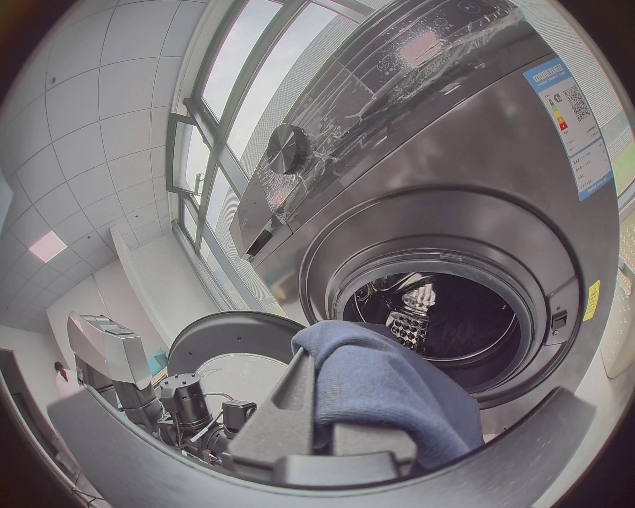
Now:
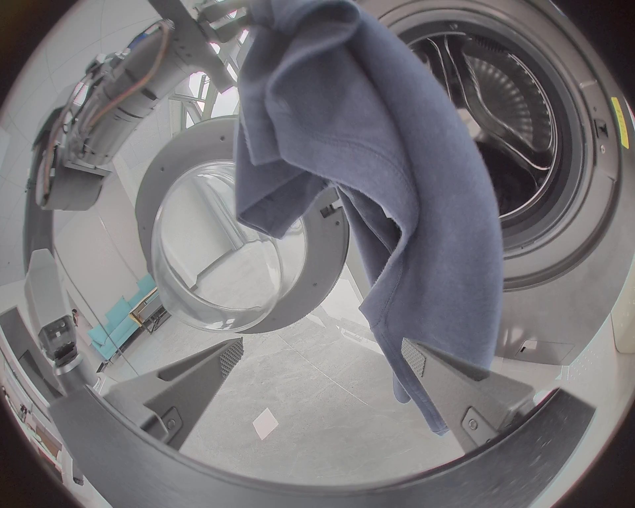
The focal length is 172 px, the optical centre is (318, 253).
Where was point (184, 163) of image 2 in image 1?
[210, 352]
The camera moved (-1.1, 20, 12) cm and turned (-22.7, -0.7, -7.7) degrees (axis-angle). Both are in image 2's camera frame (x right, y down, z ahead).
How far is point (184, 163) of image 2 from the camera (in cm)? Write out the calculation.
Same point in image 1: (210, 352)
Lens distortion: too large to triangulate
Depth ≈ 22.3 cm
